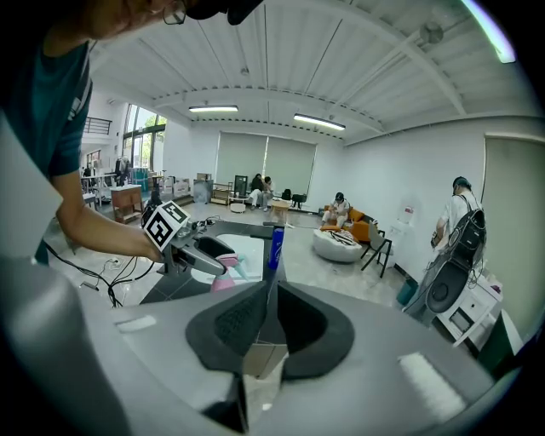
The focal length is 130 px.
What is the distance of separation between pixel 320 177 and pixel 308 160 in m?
0.791

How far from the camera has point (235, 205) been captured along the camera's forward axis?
13.374 ft

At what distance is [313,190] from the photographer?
15.736 ft

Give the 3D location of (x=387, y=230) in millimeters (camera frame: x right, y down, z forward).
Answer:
(2624, 295, 2327)

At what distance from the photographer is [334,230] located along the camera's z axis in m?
2.330

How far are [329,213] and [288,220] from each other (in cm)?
124.8

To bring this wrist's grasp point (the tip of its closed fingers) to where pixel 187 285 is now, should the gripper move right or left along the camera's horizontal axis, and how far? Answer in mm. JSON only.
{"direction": "left", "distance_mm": 315}

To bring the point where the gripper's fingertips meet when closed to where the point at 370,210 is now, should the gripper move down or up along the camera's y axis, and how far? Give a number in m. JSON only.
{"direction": "up", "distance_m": 0.229}

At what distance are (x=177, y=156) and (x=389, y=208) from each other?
728.5 cm

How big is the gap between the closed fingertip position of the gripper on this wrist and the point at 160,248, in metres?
0.249

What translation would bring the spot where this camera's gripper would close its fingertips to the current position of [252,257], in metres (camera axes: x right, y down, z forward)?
(-0.103, 0.177, 0.604)

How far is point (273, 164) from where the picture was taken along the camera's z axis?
15.341 ft

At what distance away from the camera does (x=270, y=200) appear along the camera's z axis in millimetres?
4854

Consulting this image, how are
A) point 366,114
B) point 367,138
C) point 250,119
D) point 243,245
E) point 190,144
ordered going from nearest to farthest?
point 243,245 < point 366,114 < point 367,138 < point 250,119 < point 190,144

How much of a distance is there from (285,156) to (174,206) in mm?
4924

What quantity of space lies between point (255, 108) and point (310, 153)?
8.235 ft

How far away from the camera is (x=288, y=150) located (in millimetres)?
4493

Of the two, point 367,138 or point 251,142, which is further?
point 251,142

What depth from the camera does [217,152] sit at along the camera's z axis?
4.470 m

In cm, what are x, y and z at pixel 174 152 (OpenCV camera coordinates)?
(-408.4, -273.6, 428.9)

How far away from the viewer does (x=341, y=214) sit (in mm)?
3120

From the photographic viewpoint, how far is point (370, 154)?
116.87 inches

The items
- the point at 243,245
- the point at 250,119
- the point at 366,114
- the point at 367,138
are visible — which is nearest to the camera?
the point at 243,245

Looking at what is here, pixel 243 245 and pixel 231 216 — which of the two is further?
pixel 231 216

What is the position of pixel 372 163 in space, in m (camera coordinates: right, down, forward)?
(2.794, -1.506, 2.884)

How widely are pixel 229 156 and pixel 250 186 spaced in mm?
1451

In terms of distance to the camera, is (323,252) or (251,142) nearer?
(323,252)
